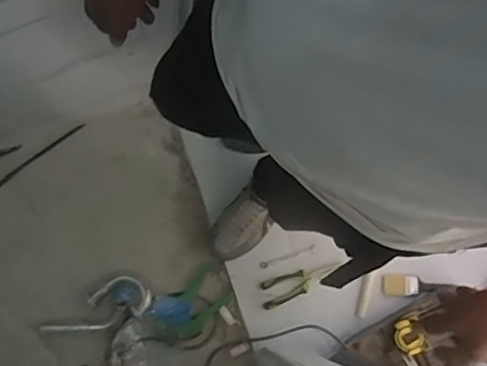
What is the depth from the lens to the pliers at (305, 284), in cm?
124.1
